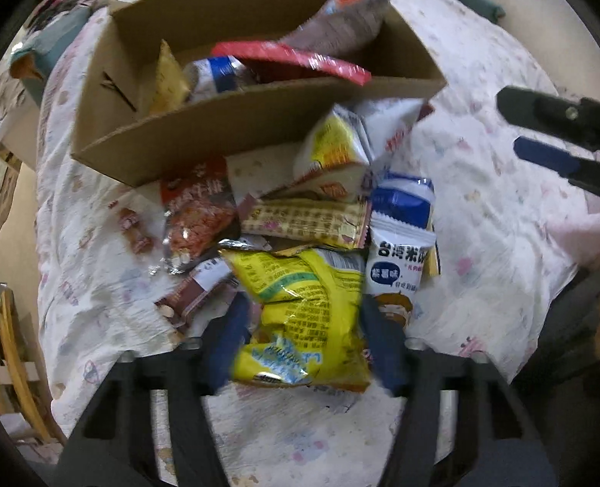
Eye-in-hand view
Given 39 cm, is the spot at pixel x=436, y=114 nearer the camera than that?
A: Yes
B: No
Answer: A
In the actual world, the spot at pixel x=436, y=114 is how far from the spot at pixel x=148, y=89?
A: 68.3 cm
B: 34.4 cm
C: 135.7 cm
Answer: B
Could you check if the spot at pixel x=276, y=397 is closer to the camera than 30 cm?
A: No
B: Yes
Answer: B
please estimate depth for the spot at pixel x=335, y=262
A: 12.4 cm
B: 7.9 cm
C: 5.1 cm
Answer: A
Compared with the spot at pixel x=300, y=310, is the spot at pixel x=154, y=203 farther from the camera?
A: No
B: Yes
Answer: B
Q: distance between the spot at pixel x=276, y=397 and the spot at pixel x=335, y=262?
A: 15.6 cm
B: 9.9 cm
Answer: B
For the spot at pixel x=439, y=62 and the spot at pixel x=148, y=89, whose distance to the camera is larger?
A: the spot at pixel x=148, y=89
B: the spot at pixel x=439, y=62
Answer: B
